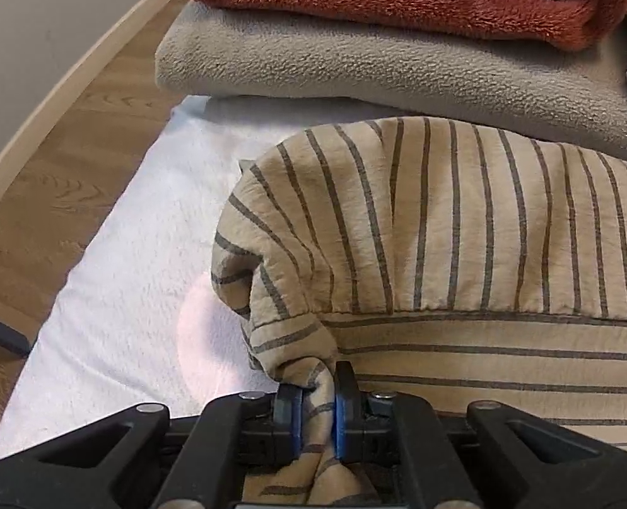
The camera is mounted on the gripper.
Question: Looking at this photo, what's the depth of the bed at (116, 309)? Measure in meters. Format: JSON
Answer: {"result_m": 0.188}

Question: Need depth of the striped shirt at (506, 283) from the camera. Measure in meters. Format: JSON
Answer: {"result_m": 0.139}

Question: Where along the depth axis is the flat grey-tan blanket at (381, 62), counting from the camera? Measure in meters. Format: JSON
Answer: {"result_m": 0.196}

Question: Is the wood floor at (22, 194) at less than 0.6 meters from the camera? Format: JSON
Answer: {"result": false}

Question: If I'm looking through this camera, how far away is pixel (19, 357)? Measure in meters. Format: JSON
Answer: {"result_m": 0.709}

